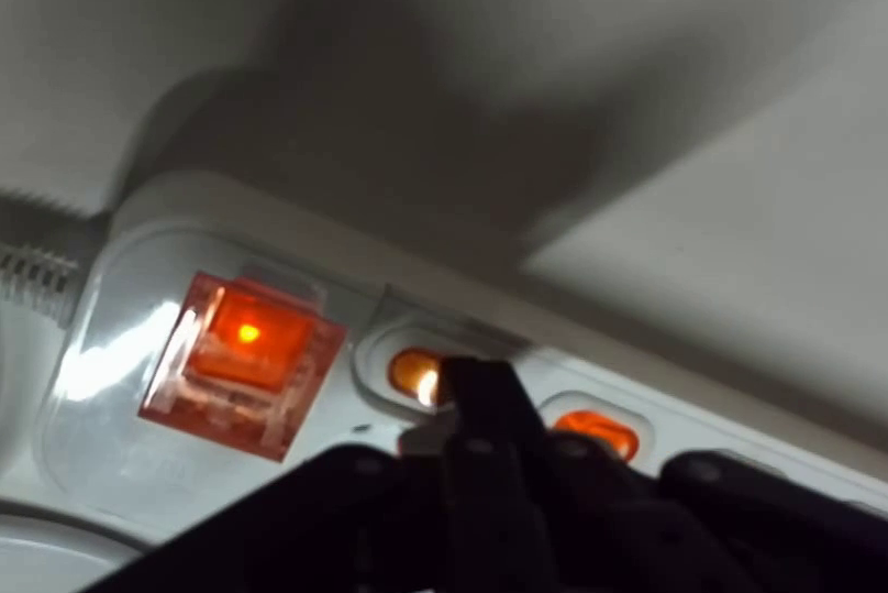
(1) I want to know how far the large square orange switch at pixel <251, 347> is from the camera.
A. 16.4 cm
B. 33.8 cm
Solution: A
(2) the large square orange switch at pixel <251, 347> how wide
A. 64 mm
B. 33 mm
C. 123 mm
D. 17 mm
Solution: B
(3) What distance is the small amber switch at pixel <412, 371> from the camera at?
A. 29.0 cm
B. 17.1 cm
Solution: B
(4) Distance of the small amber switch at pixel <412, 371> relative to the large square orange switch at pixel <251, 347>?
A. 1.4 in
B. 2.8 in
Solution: A
